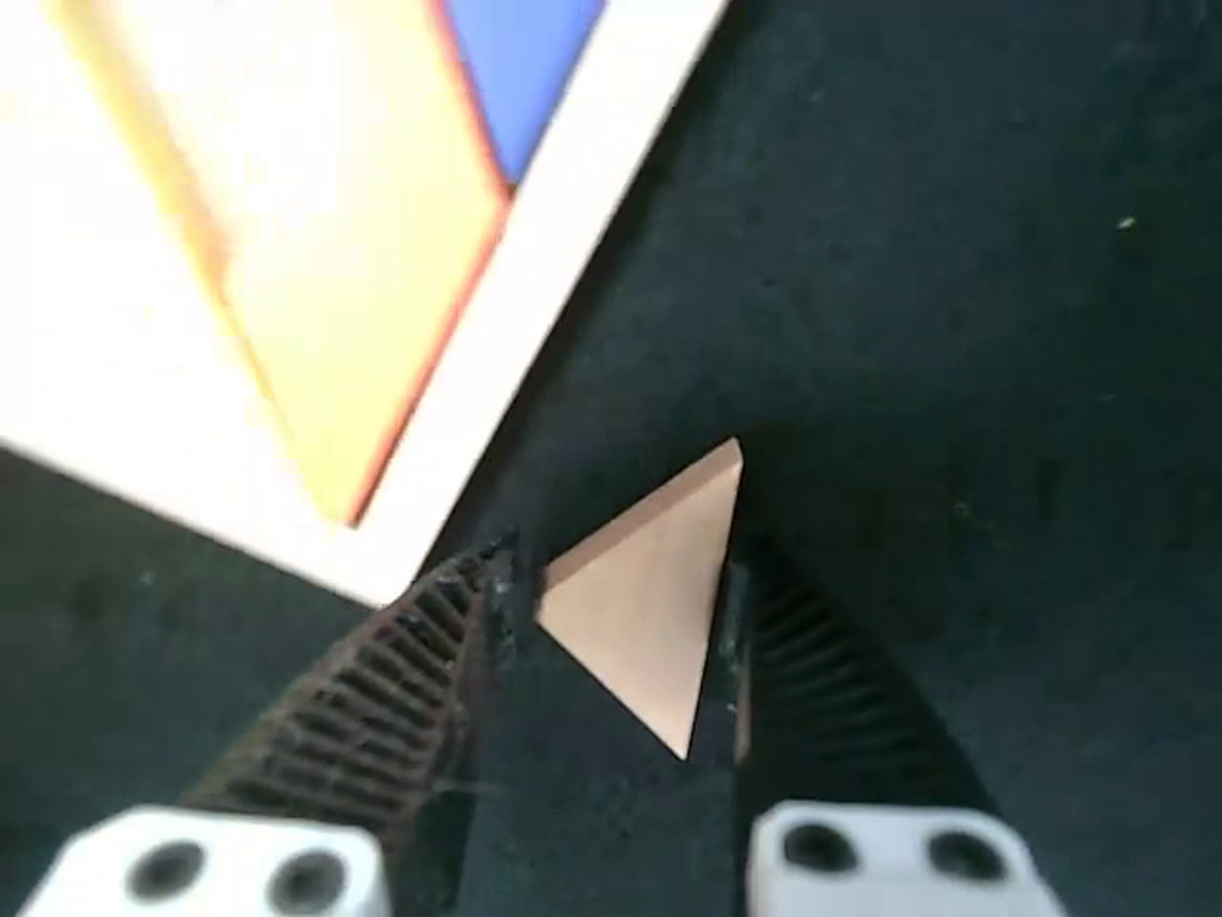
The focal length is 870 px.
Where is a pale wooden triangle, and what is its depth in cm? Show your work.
Location: (631, 597)
Edges: (548, 568), (715, 600)
Apparent size = sqrt((715 - 548)^2 + (600 - 568)^2) = 170 px
True size ≈ 2.6 cm
Distance from the camera = focal length * true size / apparent size = 870 * 2.6 / 170 = 13.3 cm
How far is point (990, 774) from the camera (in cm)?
15.8
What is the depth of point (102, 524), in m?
0.136
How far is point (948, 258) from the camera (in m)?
0.115
